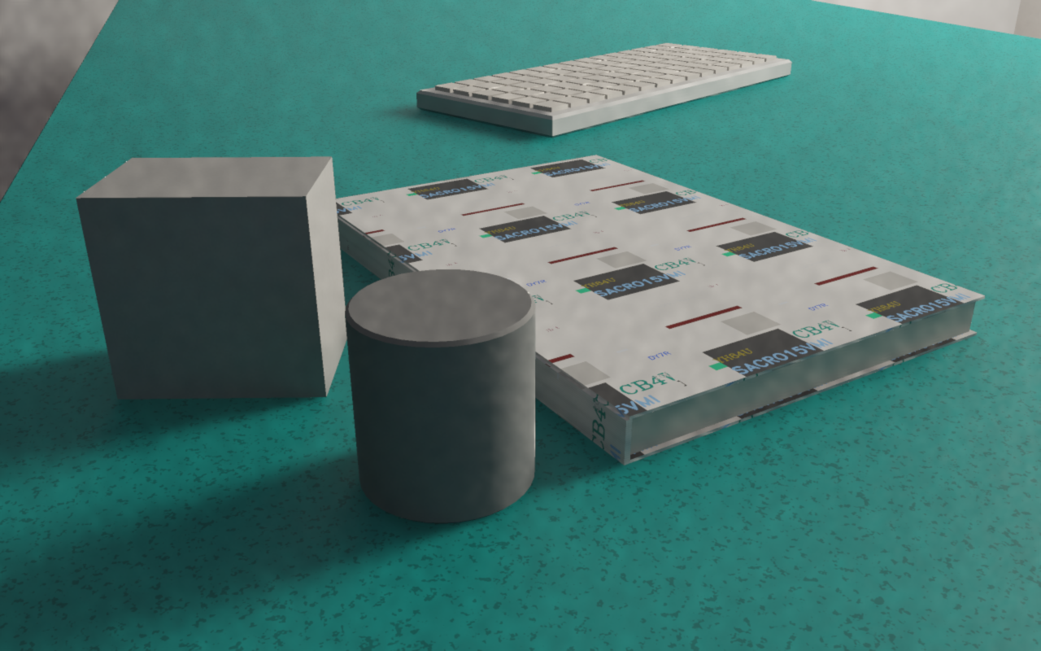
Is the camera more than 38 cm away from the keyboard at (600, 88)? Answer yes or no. yes
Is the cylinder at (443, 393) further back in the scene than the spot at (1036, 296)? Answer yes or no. no
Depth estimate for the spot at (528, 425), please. roughly 23.6 cm
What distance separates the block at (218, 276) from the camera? roughly 27.3 cm
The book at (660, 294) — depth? roughly 32.5 cm
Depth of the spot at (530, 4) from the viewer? roughly 130.9 cm
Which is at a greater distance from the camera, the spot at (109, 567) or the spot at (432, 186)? the spot at (432, 186)
